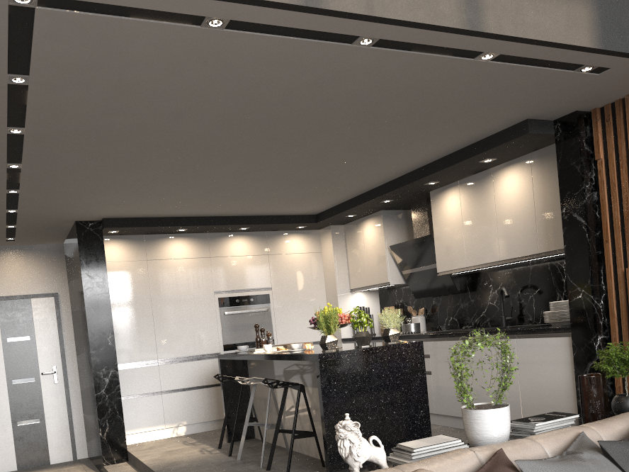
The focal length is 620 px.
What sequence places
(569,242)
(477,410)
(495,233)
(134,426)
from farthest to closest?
(134,426) → (495,233) → (569,242) → (477,410)

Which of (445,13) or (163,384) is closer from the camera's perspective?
(445,13)

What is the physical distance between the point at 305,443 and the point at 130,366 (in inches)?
98.9

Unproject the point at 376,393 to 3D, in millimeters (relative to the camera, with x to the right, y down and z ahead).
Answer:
(452, 1132, 4389)

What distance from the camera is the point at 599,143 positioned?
4513 mm

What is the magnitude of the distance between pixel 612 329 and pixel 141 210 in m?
4.32

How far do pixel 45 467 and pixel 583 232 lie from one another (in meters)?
6.21

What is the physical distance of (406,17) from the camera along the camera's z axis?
2.96 meters

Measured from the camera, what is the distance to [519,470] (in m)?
2.26

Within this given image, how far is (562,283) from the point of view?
5.38 m

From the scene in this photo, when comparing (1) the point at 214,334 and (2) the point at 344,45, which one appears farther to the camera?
(1) the point at 214,334

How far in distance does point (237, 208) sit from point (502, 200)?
2.69 m

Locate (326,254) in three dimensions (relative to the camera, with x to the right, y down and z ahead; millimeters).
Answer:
(146, 230, 7878)

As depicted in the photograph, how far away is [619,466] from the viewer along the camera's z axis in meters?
2.22

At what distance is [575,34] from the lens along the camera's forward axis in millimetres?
3457

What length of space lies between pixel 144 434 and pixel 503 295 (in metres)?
4.10

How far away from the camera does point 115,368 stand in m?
6.27

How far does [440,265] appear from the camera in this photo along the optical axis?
20.3 feet

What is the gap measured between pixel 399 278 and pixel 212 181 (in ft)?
8.64

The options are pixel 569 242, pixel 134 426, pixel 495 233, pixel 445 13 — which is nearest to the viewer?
pixel 445 13

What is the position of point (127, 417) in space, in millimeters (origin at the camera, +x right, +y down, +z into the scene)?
(-2060, 1969, 6535)

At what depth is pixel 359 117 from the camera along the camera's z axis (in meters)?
4.18

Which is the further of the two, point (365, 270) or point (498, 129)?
point (365, 270)
